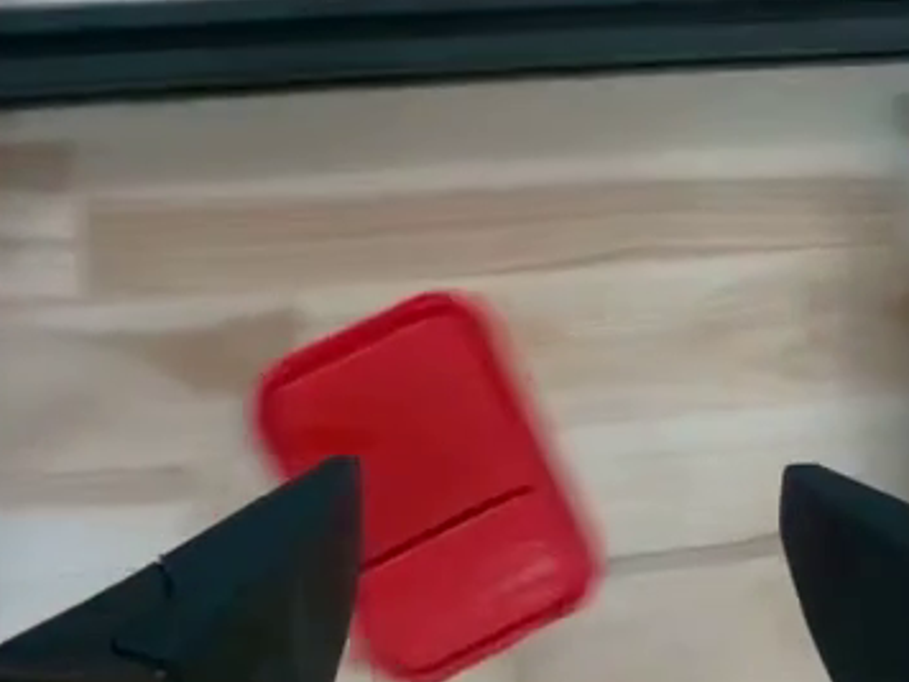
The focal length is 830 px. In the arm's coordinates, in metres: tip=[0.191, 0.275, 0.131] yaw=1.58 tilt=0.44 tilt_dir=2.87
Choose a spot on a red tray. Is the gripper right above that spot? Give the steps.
Red tray: at (394, 394)
Going straight down, the gripper lands at: (527, 473)
Offset right in the picture ≈ -0.024 m
Offset up in the picture ≈ 0.014 m
Picture right, in the arm's axes = (cos(yaw), sin(yaw)) = (cos(1.58), sin(1.58)) = (-0.009, 1.000)
Picture up, in the arm's axes = (-sin(yaw), cos(yaw)) = (-1.000, -0.009)
Move = offset right · picture right + offset up · picture up = -0.024 · (-0.009, 1.000) + 0.014 · (-1.000, -0.009) = (-0.014, -0.024) m
New position = tip + move = (0.191, 0.275) + (-0.014, -0.024) = (0.177, 0.251) m
Distance to move = √((-0.014)² + (-0.024)²) = 0.028 m
Lined up (within 0.02 m)? 0.028 ≥ 0.02, so no
